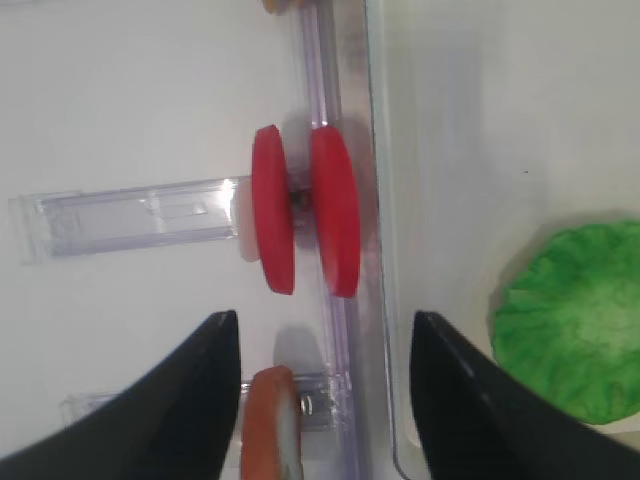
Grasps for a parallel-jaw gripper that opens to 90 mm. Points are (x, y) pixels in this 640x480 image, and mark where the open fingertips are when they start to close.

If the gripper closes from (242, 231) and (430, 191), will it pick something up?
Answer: No

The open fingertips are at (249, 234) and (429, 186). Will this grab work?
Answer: No

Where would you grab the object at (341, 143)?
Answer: [[303, 214], [380, 203]]

